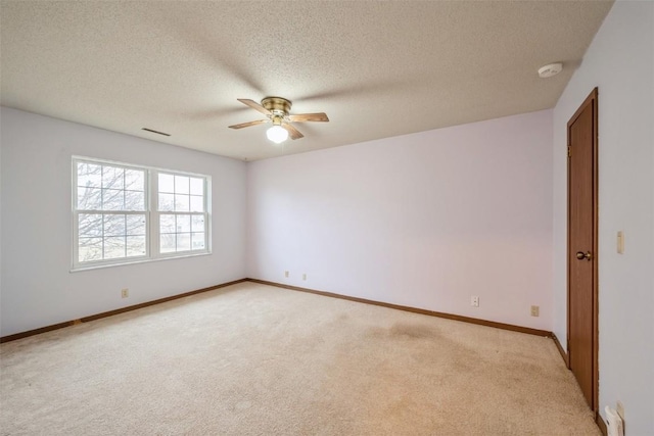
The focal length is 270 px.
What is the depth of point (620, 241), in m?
1.356
